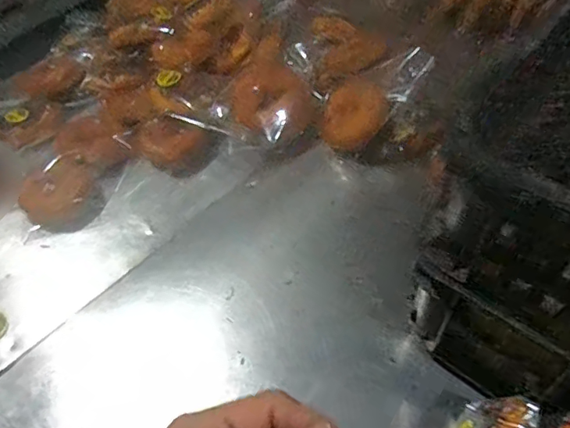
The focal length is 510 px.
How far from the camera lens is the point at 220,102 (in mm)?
699

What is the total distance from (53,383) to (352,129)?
1.572 ft

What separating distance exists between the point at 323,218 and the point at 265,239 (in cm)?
7.9

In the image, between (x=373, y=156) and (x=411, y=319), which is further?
(x=373, y=156)

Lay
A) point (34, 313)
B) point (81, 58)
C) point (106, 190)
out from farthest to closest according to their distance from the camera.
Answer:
1. point (81, 58)
2. point (106, 190)
3. point (34, 313)

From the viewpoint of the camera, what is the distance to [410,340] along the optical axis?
0.54 metres

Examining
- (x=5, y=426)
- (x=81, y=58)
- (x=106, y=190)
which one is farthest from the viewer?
(x=81, y=58)

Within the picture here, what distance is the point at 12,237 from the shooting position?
0.65 meters

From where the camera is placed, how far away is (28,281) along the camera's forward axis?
0.61 m

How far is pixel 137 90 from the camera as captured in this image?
0.75 meters

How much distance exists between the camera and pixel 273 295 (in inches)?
23.19

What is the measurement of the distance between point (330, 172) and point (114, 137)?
0.31 metres

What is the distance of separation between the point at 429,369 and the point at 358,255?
0.15 meters

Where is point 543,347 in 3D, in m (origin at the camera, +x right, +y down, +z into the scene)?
(0.250, 0.130, 0.492)

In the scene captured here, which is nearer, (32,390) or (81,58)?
(32,390)

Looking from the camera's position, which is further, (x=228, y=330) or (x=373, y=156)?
(x=373, y=156)

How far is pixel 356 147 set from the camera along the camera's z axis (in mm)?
699

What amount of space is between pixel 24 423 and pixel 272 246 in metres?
0.32

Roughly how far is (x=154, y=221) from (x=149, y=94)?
0.20 meters

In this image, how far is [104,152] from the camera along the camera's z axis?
0.70 metres

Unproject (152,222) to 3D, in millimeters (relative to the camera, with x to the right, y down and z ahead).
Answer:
(-172, 11, 659)

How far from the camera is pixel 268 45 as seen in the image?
77.6 cm

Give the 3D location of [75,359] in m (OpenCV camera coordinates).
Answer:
(-0.227, 0.157, 0.550)
